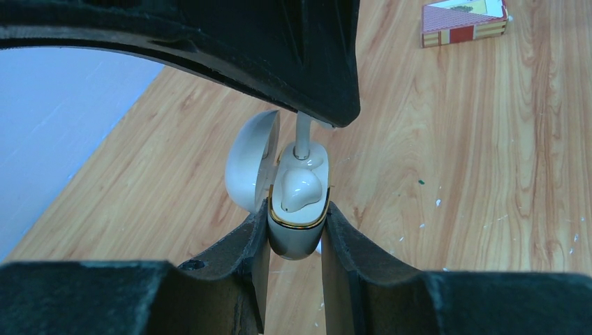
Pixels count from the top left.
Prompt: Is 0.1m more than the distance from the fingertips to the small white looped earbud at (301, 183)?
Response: yes

